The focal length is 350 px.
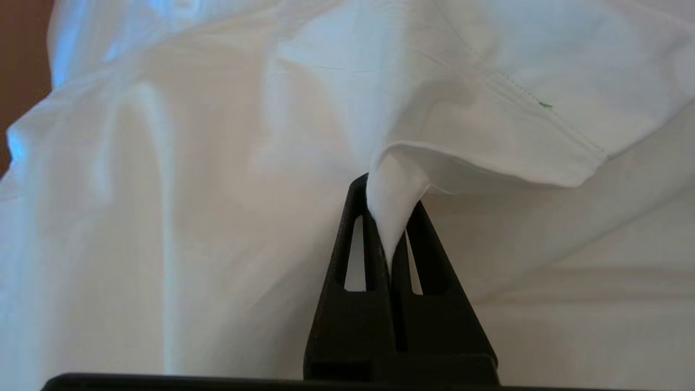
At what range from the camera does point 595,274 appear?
140mm

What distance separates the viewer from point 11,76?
1.70m

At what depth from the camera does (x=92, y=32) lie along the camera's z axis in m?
0.69

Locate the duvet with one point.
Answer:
(488, 108)

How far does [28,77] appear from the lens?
174.0cm

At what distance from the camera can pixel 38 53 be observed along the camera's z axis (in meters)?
1.73
